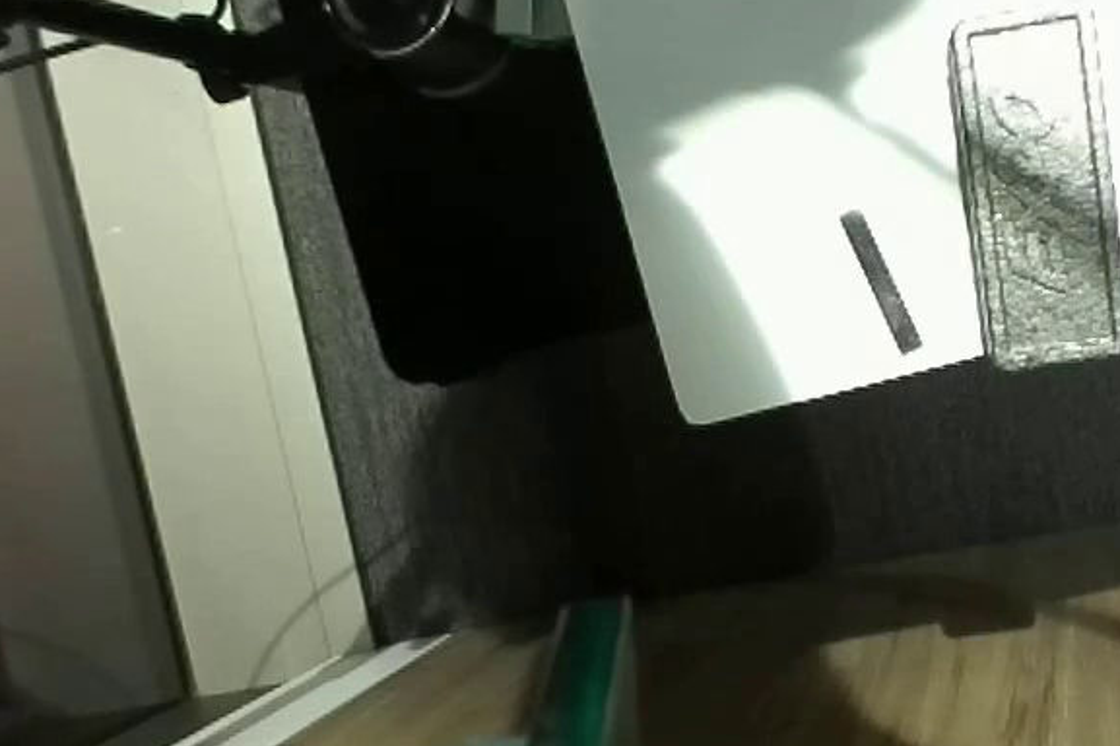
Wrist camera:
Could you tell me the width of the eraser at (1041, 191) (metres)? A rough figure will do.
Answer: Approximately 0.05 m.
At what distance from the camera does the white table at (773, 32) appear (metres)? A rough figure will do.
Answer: I'd say 0.55 m.
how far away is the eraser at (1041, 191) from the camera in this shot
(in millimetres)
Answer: Looks like 506 mm.
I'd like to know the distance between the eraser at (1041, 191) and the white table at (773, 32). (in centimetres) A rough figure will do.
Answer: It comes to 12 cm.
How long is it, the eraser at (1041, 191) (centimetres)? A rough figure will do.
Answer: around 12 cm
